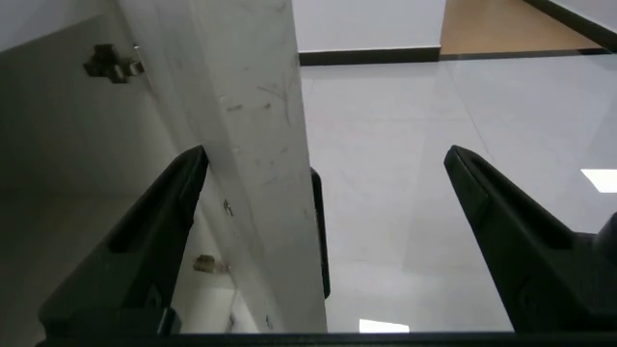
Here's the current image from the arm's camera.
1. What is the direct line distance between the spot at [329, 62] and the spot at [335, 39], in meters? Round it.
approximately 0.1 m
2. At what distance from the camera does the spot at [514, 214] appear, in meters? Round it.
approximately 0.1 m
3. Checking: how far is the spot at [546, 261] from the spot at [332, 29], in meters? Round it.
approximately 1.6 m
